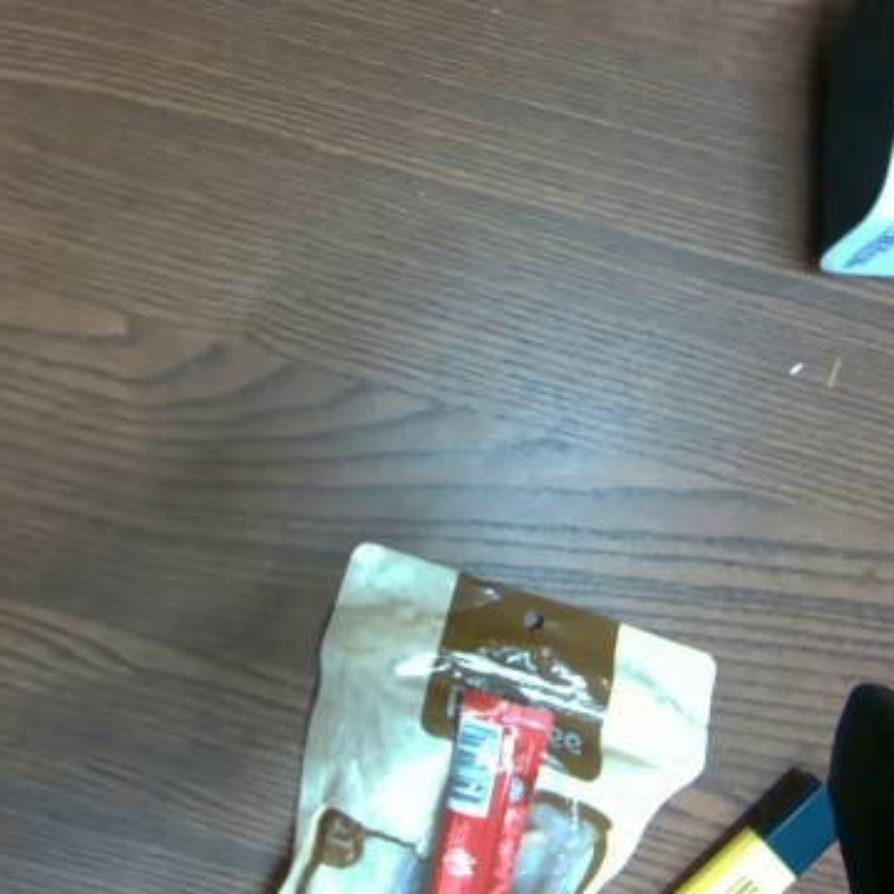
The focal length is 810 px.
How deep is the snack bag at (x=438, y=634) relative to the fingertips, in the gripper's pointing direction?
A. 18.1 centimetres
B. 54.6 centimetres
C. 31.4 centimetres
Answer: A.
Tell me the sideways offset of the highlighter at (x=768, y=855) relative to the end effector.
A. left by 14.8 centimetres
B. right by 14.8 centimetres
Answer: B.
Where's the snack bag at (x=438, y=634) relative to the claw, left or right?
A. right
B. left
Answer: A.
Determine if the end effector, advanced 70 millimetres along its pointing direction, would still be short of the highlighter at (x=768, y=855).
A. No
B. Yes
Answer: B.
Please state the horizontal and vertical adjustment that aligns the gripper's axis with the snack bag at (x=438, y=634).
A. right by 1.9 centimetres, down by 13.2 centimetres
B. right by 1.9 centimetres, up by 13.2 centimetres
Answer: A.
